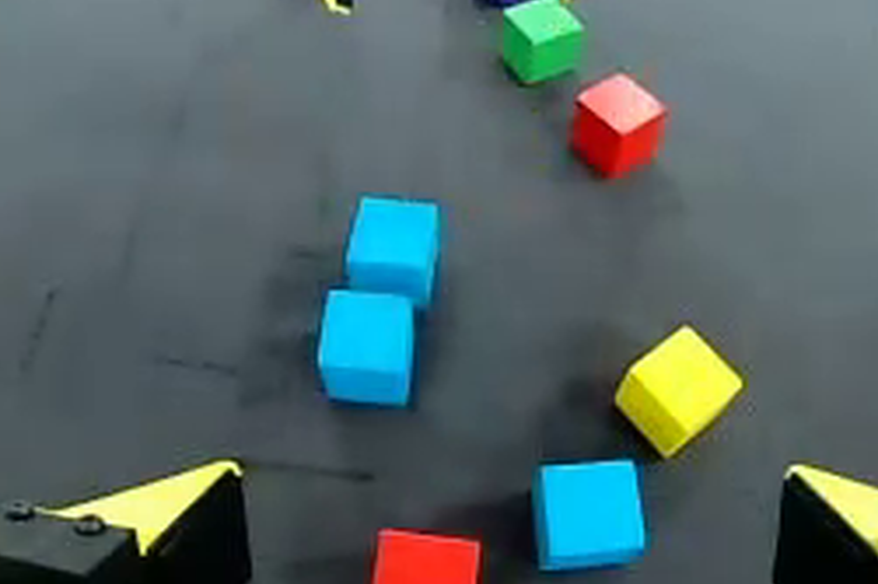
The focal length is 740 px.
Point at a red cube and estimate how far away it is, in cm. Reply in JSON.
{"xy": [620, 120], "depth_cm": 32.1}
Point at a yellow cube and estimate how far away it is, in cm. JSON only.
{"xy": [673, 393], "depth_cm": 24.3}
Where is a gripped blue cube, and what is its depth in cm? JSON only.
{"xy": [362, 323], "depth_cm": 25.2}
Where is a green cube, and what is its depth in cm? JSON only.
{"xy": [540, 50], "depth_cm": 35.8}
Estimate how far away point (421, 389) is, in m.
0.270
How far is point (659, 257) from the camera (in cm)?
31.6
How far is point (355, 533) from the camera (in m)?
0.233
